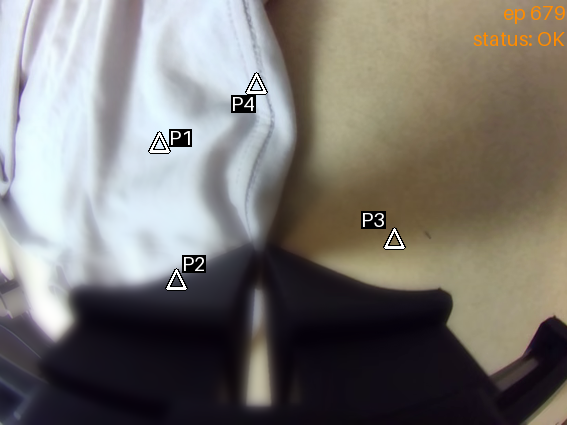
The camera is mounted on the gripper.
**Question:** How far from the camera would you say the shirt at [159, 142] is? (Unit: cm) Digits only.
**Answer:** 11.1

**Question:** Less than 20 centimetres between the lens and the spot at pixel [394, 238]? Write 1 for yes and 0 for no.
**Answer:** 1

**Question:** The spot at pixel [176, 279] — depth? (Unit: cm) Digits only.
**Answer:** 6.1

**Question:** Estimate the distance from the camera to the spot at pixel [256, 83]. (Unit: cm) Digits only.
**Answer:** 8.7

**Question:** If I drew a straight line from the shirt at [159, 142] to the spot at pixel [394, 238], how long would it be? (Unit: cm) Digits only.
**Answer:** 10.9

